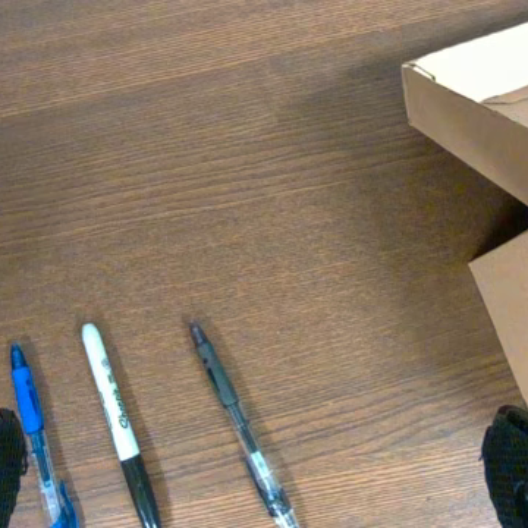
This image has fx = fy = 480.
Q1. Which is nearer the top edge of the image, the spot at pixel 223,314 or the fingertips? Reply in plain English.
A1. The spot at pixel 223,314 is nearer the top of the image than the fingertips.

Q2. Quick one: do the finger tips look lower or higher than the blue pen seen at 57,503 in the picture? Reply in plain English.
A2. In the picture, the finger tips appear higher than the blue pen seen at 57,503.

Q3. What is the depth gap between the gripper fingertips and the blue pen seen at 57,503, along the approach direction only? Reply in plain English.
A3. The blue pen seen at 57,503: 12.1 cm.

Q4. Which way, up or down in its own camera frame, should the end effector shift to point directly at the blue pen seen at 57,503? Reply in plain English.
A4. Go down to aim at the blue pen seen at 57,503.

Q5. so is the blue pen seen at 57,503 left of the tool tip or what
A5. yep

